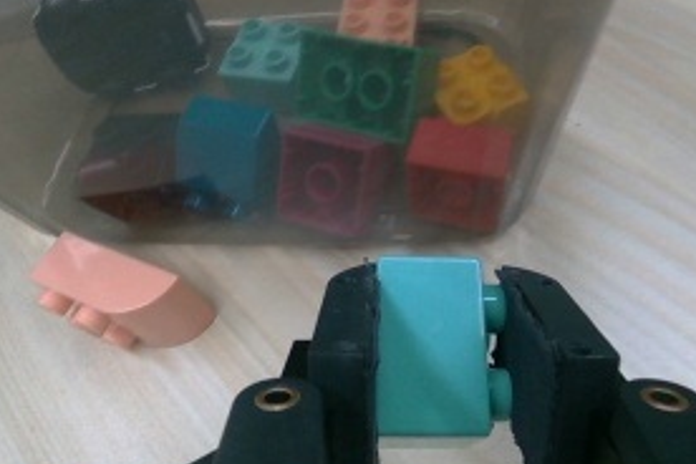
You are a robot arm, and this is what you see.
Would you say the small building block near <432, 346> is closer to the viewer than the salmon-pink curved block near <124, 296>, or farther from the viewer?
Closer
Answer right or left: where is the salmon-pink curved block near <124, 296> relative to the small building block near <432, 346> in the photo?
Left
